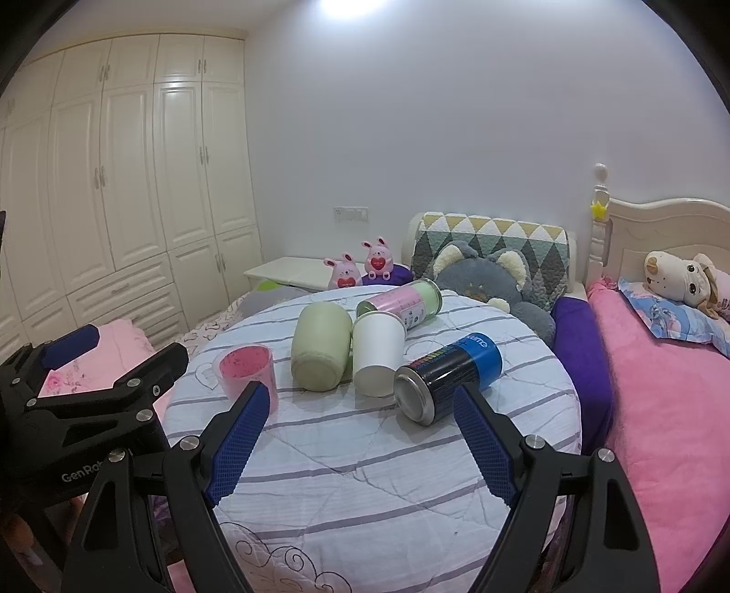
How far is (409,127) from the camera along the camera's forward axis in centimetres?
115.1

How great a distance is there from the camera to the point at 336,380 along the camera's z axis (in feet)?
1.060

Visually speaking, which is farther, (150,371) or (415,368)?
(415,368)

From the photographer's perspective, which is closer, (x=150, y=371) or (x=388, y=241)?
(x=150, y=371)

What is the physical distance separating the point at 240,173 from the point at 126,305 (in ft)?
4.249

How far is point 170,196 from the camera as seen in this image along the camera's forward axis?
1.459m

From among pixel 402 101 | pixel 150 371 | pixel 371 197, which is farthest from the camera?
pixel 371 197

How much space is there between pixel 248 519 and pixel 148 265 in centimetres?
188.9

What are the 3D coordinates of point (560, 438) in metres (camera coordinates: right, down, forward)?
(0.206, 0.131, 0.216)

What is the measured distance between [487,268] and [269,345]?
0.800 m

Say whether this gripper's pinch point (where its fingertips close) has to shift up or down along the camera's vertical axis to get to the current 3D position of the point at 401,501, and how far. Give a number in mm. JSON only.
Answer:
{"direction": "down", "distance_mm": 117}

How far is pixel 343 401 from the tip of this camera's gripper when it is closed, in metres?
0.196

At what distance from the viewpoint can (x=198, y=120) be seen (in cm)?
142.0

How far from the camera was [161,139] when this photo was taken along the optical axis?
4.122ft

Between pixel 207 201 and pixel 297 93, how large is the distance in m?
0.984

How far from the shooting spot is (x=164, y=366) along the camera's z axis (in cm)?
11.3

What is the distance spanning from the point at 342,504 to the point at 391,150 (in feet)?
4.791

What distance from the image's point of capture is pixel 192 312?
1798 millimetres

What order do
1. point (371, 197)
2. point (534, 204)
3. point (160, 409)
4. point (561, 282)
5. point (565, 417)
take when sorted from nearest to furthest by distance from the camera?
1. point (565, 417)
2. point (160, 409)
3. point (561, 282)
4. point (534, 204)
5. point (371, 197)

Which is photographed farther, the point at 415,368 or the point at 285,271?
the point at 285,271

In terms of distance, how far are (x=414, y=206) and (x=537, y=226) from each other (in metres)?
0.617

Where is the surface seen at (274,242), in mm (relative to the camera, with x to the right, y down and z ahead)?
(-662, -533, 2055)

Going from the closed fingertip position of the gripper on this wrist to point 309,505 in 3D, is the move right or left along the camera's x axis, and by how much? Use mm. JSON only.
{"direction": "left", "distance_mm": 44}

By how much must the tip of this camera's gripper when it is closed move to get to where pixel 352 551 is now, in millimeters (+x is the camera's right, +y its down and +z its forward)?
(-7, 139, 22)

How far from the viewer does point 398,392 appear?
0.280 metres

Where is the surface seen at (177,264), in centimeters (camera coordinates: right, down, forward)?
(-126.6, -32.8, 163.2)

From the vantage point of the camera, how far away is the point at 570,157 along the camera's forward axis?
0.793 metres
